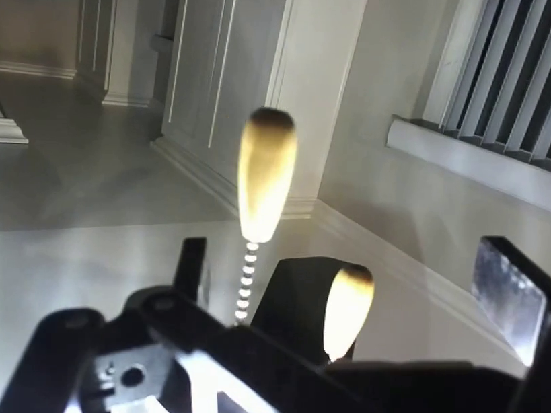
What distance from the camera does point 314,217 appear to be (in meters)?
1.955

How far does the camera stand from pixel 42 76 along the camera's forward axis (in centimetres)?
342.9

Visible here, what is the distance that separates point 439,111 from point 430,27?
0.268 metres

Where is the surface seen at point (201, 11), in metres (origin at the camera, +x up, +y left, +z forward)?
(0.839, 0.319, 2.114)

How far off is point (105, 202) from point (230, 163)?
1.689ft

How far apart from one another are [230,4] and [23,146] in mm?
1005

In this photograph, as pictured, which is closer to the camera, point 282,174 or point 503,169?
point 282,174

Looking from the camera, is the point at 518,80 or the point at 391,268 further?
the point at 391,268

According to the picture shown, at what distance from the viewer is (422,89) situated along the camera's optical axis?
62.65 inches

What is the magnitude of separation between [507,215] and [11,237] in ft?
4.359

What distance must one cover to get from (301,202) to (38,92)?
1.945 m

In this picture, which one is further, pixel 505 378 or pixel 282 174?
pixel 282 174

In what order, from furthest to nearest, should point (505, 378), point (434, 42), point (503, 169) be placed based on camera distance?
1. point (434, 42)
2. point (503, 169)
3. point (505, 378)

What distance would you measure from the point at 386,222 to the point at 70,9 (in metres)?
2.881

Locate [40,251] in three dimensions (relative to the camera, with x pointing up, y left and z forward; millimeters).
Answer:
(-114, 597, 1227)

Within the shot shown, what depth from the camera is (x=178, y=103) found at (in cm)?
229.0

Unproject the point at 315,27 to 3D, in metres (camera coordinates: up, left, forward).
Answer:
(0.612, -0.134, 1.703)

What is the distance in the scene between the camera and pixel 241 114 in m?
1.850

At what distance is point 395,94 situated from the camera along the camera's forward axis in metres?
1.669

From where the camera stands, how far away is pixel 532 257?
133.0 cm

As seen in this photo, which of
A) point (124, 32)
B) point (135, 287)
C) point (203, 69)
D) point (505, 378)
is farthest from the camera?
point (124, 32)

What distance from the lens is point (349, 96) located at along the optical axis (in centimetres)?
182.8

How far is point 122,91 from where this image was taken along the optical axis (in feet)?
10.197
